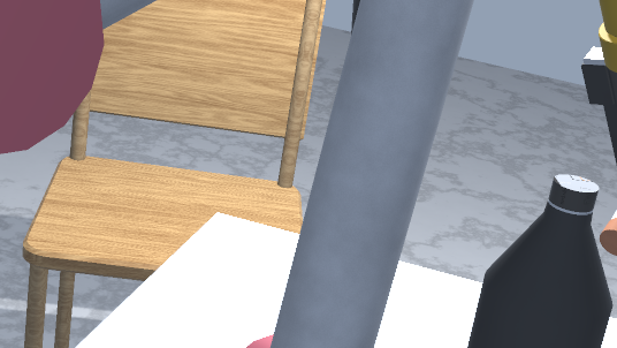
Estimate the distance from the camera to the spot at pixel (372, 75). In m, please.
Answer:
0.748
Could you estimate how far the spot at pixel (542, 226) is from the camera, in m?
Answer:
0.765
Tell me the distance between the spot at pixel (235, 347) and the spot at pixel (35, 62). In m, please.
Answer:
0.650
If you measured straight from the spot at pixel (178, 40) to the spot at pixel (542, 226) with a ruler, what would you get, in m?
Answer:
1.376
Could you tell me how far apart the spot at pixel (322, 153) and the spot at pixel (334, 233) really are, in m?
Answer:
0.055
